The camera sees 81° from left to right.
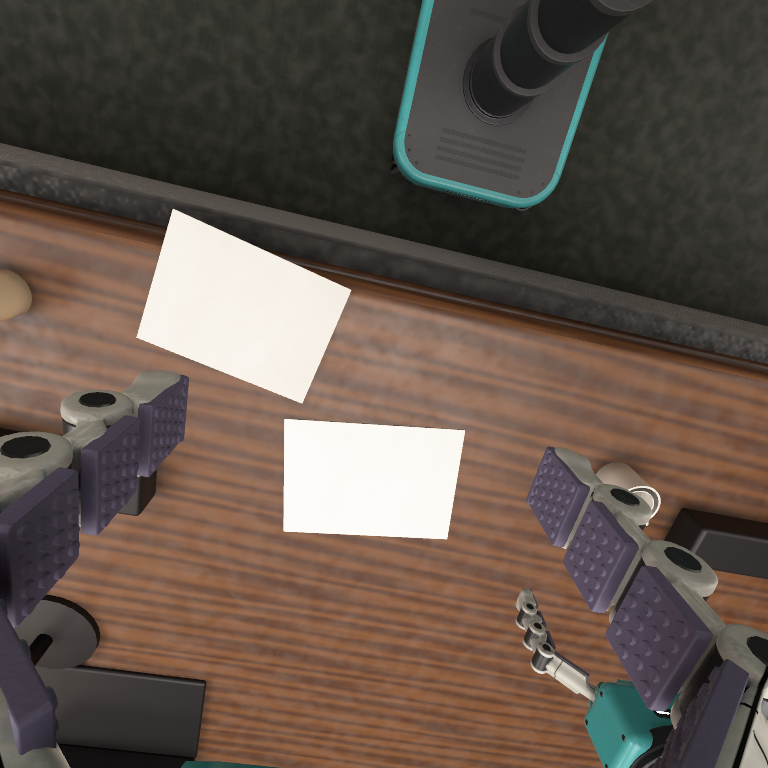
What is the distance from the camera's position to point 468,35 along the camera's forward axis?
1.125 meters

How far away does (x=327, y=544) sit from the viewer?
1.002m

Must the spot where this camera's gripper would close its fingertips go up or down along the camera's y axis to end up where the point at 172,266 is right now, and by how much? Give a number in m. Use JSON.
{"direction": "up", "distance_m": 0.221}

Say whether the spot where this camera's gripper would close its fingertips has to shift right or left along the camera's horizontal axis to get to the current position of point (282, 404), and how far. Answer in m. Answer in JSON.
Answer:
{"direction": "left", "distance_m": 0.193}

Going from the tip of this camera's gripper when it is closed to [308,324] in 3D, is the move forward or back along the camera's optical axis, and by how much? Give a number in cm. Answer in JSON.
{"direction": "forward", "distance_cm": 67.2}

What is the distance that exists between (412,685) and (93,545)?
84.9cm

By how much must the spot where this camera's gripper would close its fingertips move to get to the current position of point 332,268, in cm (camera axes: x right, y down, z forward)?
(-9.3, -23.9, 71.1)

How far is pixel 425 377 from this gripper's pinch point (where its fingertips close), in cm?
72.6

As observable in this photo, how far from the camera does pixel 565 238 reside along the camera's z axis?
5.045ft

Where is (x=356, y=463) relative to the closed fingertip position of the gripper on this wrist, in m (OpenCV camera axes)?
(-0.051, 0.144, 0.778)

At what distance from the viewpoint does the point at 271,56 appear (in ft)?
4.353

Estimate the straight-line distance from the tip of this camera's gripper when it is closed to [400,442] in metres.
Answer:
0.771

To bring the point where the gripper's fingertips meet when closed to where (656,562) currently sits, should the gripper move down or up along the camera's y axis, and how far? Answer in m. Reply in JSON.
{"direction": "down", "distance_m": 0.021}

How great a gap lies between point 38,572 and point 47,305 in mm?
908

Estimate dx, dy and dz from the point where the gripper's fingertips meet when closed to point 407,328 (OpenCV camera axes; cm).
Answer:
(4.8, -12.1, 68.4)

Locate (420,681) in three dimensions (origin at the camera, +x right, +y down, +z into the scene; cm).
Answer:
(9.4, 76.9, 116.7)

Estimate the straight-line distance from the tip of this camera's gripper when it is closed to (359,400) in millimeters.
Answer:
734

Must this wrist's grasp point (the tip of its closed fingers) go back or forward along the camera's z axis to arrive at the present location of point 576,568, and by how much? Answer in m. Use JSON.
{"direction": "back", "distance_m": 0.026}

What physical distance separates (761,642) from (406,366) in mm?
780

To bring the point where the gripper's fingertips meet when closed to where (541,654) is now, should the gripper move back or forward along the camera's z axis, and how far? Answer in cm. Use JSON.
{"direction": "forward", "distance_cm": 26.3}
